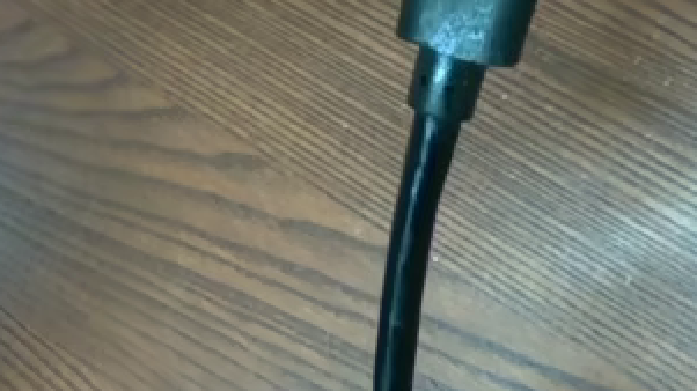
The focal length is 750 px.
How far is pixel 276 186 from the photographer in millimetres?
306

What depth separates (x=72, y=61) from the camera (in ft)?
1.16

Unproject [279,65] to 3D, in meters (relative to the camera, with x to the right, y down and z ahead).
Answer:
(-0.028, -0.052, 0.313)

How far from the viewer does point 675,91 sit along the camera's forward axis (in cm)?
25.4

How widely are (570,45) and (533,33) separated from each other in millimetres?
14

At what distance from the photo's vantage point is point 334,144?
29.9cm

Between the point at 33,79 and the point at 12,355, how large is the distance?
127 millimetres

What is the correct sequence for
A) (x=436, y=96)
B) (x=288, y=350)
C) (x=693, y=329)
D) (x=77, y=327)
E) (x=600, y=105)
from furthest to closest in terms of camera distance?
(x=77, y=327) → (x=288, y=350) → (x=600, y=105) → (x=693, y=329) → (x=436, y=96)

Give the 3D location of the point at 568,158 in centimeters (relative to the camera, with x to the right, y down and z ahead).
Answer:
(7.8, -1.3, 26.4)

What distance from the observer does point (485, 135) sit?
0.28 m

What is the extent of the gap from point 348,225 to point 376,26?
0.259 ft

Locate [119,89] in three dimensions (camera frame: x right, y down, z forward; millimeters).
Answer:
(-100, -46, 341)

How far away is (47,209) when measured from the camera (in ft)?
1.14

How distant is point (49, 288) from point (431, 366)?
179mm

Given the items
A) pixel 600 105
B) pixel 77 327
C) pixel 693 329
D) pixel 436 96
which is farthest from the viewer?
pixel 77 327

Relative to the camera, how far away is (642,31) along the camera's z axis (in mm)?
260

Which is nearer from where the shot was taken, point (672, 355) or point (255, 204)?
point (672, 355)

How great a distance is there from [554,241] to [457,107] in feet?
0.64

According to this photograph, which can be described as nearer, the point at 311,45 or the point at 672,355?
the point at 672,355

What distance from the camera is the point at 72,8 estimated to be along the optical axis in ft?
1.17

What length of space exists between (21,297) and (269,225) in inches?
5.06

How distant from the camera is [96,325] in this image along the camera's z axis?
33.0 cm

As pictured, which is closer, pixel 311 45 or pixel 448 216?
pixel 448 216
